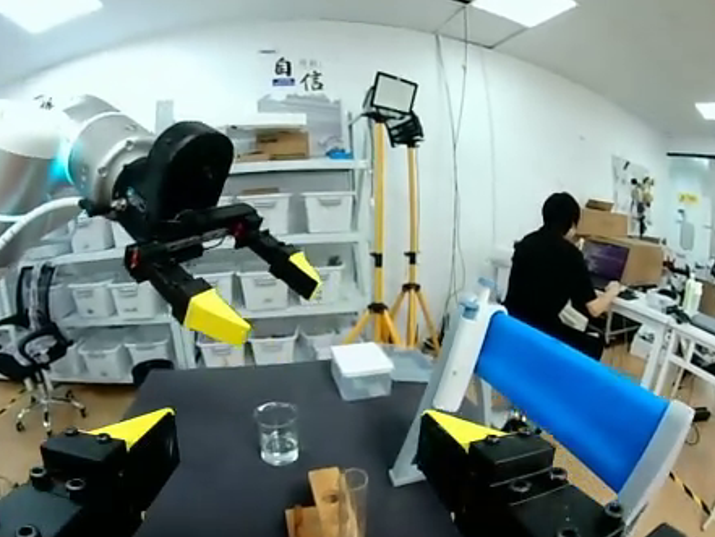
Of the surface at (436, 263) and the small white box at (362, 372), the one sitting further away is the surface at (436, 263).
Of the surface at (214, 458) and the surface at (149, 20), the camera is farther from the surface at (149, 20).
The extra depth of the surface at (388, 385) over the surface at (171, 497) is 315 millimeters.
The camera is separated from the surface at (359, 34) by 2254 millimeters.
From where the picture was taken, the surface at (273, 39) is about 2098 millimeters away.
